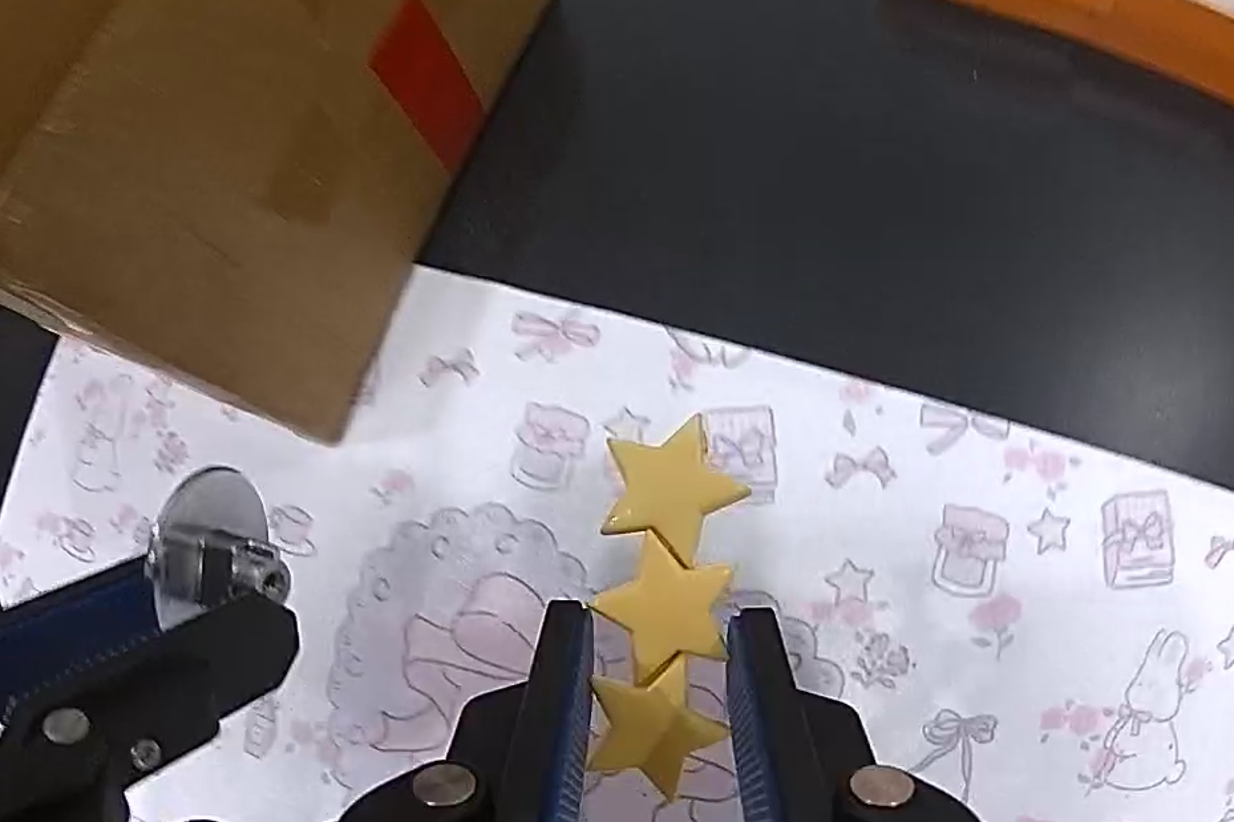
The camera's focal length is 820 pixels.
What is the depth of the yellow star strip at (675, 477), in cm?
13.0
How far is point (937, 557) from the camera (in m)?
0.330
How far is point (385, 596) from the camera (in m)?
0.360
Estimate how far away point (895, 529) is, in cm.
33.6
